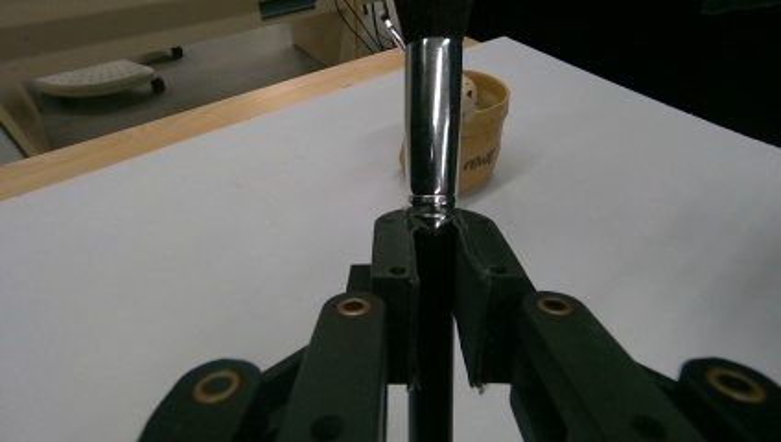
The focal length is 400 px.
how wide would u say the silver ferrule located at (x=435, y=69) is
0.011 meters
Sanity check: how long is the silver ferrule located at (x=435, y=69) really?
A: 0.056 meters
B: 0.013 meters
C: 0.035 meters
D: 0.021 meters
C
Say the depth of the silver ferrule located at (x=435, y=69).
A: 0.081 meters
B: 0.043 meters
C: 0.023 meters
A
